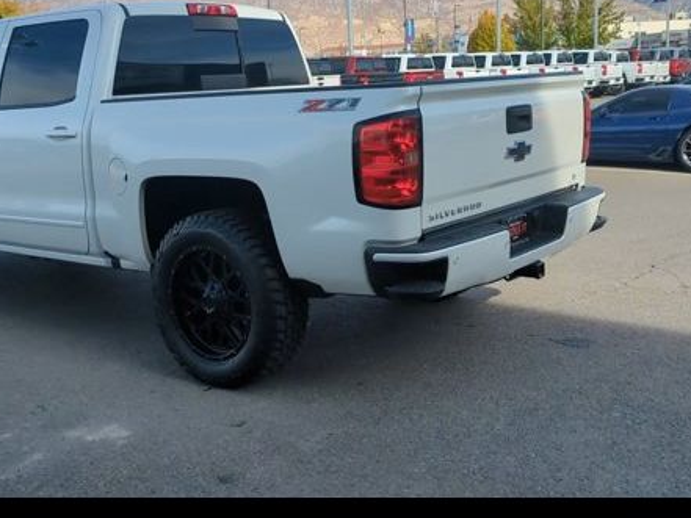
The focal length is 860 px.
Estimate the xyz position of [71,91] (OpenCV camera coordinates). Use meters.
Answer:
(-1.65, -1.01, 5.10)

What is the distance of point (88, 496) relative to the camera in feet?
11.6

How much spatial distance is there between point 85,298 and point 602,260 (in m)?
4.19

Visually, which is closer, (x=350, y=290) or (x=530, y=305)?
(x=350, y=290)

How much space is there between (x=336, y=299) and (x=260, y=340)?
2.06 metres

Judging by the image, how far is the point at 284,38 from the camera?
20.1 feet

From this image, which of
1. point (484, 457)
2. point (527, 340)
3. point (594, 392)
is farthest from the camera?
point (527, 340)

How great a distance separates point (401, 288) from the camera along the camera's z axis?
12.7 feet

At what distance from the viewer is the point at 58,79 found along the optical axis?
17.1ft

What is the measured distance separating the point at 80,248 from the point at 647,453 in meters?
3.30

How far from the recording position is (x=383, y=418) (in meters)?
4.22

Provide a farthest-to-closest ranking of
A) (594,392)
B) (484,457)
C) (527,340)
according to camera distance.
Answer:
(527,340), (594,392), (484,457)

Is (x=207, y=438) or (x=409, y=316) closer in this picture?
(x=207, y=438)

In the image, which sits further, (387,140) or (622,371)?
(622,371)

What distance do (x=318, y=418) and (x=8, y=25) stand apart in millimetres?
3429

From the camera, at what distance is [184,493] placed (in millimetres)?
3532

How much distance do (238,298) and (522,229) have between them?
154cm

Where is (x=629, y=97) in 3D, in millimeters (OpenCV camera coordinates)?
(4366, -2486, 13261)

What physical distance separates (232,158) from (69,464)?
1596 millimetres

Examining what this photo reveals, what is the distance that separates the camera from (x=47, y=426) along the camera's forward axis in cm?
424

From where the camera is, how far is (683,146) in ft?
40.9

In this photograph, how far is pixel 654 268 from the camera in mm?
6851

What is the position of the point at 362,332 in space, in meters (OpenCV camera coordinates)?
(0.11, 0.47, 5.54)
